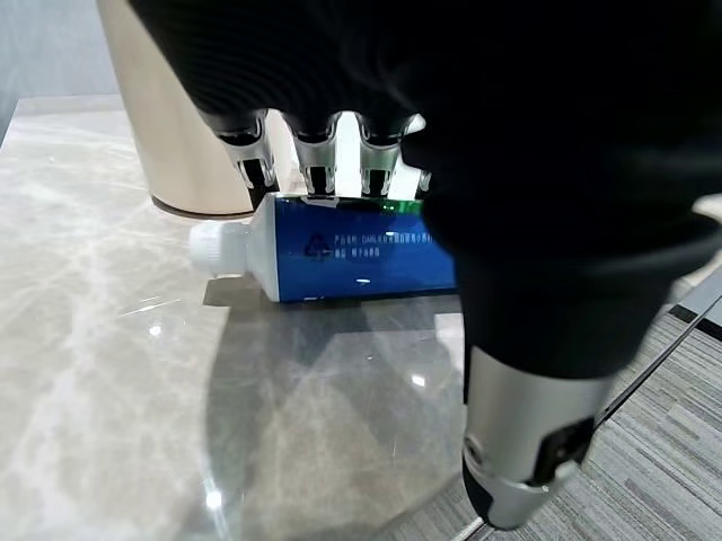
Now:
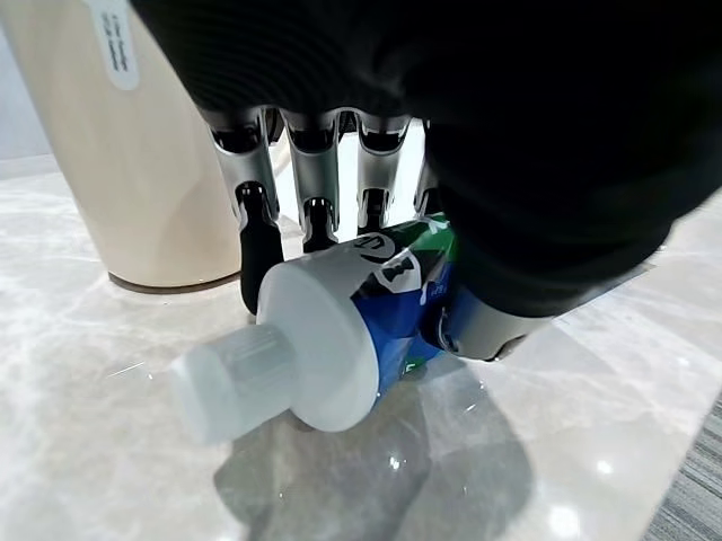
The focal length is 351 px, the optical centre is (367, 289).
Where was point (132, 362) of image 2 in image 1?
[180, 263]
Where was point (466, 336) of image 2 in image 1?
moved
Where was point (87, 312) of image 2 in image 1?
[138, 226]
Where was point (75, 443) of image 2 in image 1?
[142, 310]
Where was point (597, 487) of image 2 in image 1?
hidden
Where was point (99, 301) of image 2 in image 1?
[147, 219]
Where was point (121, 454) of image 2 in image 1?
[179, 320]
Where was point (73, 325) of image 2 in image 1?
[128, 233]
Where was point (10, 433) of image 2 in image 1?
[89, 301]
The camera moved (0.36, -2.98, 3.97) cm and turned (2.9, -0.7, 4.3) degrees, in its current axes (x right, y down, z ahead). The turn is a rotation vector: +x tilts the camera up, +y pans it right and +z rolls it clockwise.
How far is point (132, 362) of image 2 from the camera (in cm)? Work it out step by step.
Match in image 1: (180, 263)
Lens distortion: small
Corrected for the turn = (180, 263) rotated by (-2.9, 0.7, -4.3) degrees = (185, 295)
Disparity in y = 295 - 362 = -67 px
Pixels from centre = 295 - 289 = 6 px
Depth = (focal length * move down - pixels from centre * move ahead) / disparity = (351 * (-2.98) - 6 * 3.97) / (-67) = (-1045.98 - 23.82) / (-67) = -1069.8 / (-67) = 16.0 cm
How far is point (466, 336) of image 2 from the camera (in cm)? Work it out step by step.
Match in image 1: it moved, so can't triangulate
Depth by eye ~ 11.1 cm
